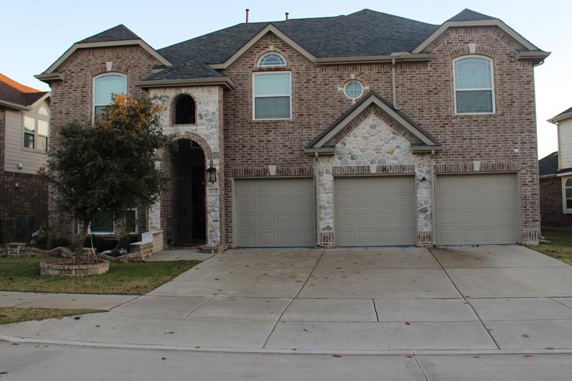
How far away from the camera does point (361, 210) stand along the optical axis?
14768 mm

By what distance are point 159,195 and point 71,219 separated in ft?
8.23

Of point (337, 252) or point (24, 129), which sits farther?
point (24, 129)

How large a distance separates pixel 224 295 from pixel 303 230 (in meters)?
6.20

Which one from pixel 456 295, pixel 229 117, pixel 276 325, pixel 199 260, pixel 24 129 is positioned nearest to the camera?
pixel 276 325

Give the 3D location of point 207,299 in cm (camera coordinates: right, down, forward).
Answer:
(-141, 198, 889)

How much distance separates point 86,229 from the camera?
11.3 m

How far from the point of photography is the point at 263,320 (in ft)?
24.7

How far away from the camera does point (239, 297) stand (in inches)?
356

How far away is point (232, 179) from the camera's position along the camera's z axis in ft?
49.9

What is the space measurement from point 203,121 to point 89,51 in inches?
195

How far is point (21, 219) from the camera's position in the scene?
18239 mm

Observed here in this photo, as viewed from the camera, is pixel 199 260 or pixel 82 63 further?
pixel 82 63

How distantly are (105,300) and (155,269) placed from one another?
113 inches

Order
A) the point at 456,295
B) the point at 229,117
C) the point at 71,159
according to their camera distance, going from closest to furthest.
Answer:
1. the point at 456,295
2. the point at 71,159
3. the point at 229,117

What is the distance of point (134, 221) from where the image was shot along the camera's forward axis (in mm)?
12185

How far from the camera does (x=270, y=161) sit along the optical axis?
15.2 m

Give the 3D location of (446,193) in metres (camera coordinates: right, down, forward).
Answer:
(4.86, 0.09, 14.77)

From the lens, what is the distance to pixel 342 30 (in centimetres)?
1772

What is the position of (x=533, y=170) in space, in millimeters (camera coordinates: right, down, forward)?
(7393, -595, 14559)

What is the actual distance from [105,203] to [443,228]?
9.61 meters

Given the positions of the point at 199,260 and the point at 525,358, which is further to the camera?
the point at 199,260

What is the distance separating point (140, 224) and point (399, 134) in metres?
8.51
